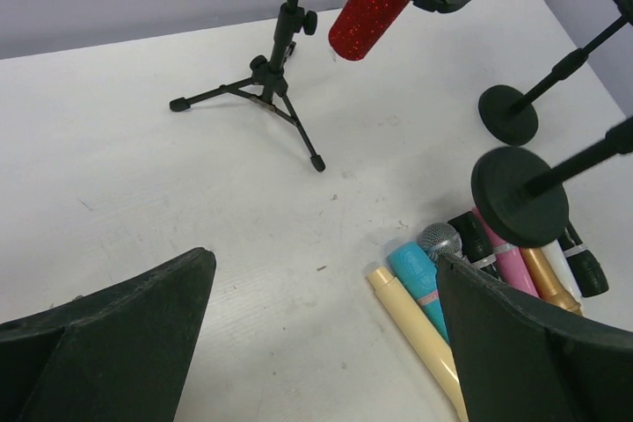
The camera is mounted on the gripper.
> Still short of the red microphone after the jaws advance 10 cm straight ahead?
yes
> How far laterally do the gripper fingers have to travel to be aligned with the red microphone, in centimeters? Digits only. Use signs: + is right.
2.3
